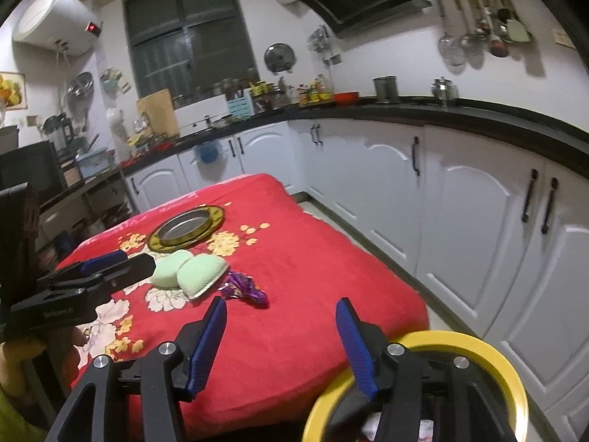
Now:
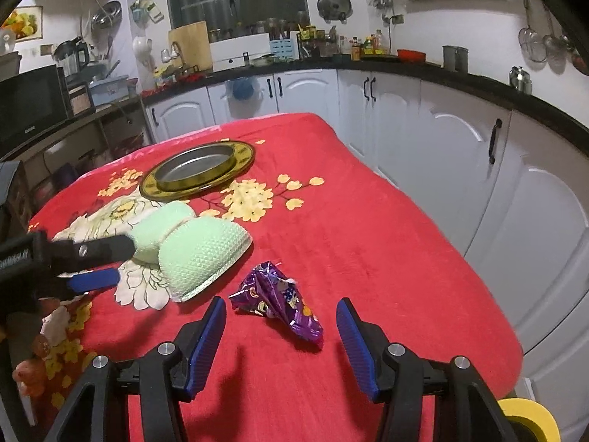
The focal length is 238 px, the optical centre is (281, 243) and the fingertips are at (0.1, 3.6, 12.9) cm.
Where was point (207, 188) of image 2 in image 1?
[197, 240]
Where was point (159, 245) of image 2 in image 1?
[177, 273]
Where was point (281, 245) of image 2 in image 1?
[245, 264]
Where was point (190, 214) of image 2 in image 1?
[191, 255]
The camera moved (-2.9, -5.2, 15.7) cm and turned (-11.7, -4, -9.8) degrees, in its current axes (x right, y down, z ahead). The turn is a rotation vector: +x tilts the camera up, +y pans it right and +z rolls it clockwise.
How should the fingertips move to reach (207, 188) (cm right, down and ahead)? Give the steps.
In image 1: (197, 240)
Lens distortion: too large to triangulate
Depth by eye ~ 29.0 cm
Right of the camera ~ -9.5 cm
Down from the camera ~ -7.2 cm
Offset = (right, down, depth) - fingertips = (-9.5, -7.2, 29.0) - (0.1, 3.6, 12.9) = (-9.6, -10.8, 16.1) cm
Between the fingers? no
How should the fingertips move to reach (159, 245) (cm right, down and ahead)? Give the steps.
In image 1: (177, 273)
Lens distortion: too large to triangulate
Depth by eye ~ 19.1 cm
Right of the camera ~ -10.8 cm
Down from the camera ~ 0.1 cm
Offset = (right, down, depth) - fingertips = (-10.8, 0.1, 19.1) - (0.1, 3.6, 12.9) = (-10.9, -3.5, 6.2) cm
Between the fingers? no
